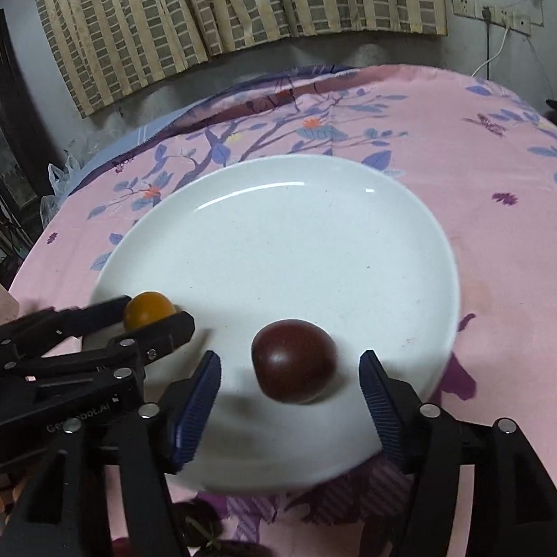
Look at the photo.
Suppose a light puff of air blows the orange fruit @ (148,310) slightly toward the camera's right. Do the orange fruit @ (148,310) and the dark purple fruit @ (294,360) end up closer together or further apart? Closer together
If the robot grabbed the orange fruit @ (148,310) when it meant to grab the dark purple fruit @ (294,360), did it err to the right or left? Left
